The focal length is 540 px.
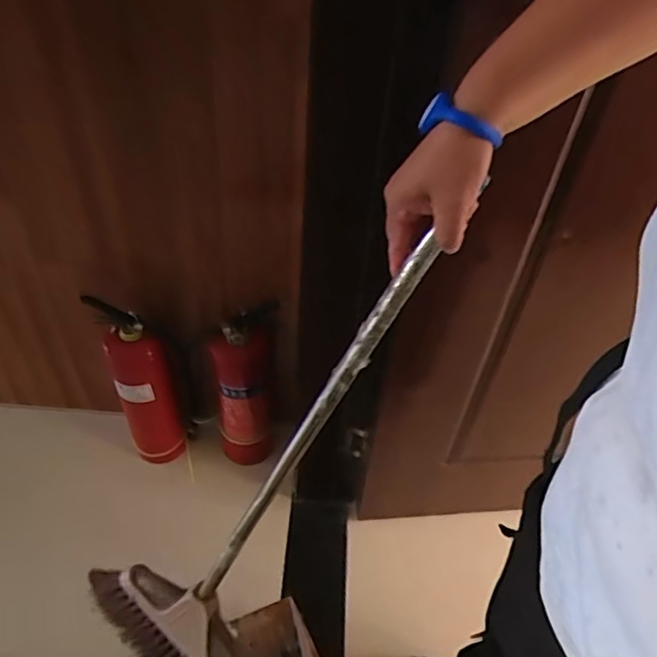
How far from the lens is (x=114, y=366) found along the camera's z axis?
111.7cm

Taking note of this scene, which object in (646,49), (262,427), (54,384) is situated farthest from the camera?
(54,384)

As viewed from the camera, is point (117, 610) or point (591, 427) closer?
point (591, 427)

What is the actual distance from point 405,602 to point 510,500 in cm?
32.4

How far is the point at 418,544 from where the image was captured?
4.106ft

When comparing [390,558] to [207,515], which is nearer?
[390,558]

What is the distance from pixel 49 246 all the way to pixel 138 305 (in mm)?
325

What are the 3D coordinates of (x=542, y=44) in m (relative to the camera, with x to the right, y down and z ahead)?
(0.151, -0.200, 0.383)

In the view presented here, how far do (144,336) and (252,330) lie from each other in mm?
216

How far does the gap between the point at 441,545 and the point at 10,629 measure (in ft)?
3.31

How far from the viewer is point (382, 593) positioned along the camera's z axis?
118.7cm

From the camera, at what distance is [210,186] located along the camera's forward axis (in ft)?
3.60

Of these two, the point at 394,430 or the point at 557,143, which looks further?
the point at 394,430

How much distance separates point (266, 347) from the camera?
44.78 inches

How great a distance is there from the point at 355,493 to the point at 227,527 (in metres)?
0.38

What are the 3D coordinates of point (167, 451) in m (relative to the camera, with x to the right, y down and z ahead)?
(-0.391, 0.299, 1.318)

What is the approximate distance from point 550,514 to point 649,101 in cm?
49.9

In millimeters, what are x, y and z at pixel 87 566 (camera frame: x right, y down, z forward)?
(-588, 580, 1326)

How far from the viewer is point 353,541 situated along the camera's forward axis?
4.073 ft

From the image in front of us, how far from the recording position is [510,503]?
49.09 inches

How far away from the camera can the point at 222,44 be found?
650 millimetres

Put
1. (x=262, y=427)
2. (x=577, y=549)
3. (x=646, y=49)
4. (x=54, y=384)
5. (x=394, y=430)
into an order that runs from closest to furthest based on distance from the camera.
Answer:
(x=577, y=549)
(x=646, y=49)
(x=394, y=430)
(x=262, y=427)
(x=54, y=384)

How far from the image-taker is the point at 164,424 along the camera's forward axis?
1256 mm
